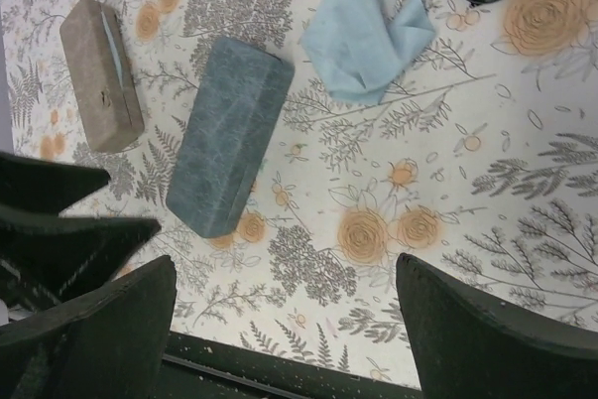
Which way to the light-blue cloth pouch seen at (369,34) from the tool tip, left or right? Right
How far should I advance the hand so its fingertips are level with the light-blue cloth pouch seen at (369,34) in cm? 18.2 centimeters
